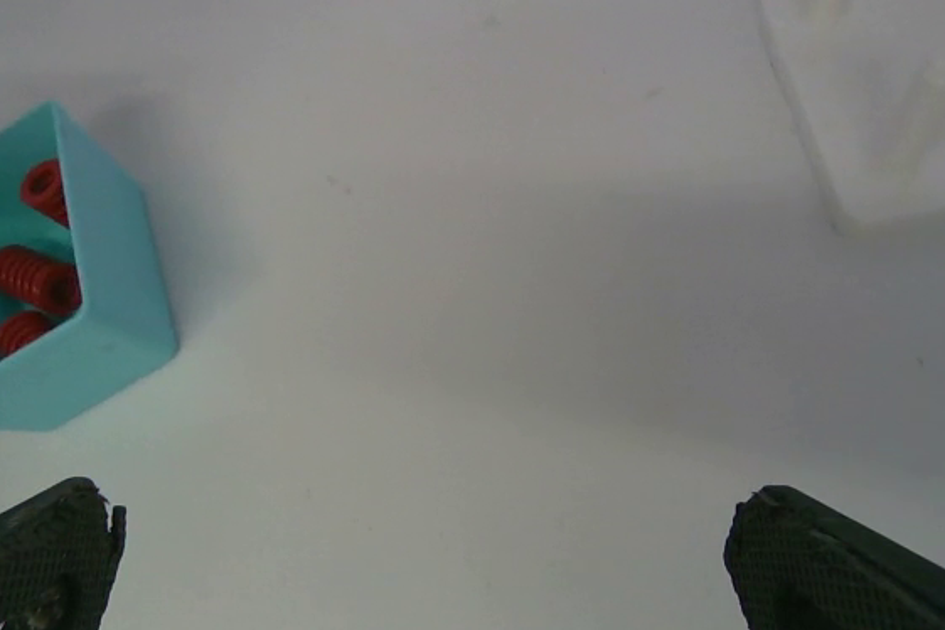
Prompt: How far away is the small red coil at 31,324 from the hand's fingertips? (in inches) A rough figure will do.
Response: approx. 13 in

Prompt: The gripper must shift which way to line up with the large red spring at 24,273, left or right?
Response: left

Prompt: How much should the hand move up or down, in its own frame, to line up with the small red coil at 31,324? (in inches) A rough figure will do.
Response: down 4 in

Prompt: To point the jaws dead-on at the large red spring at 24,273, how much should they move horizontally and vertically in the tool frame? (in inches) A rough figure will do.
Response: left 8 in; down 3 in

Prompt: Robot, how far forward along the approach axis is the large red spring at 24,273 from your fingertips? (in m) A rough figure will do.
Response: approx. 0.25 m

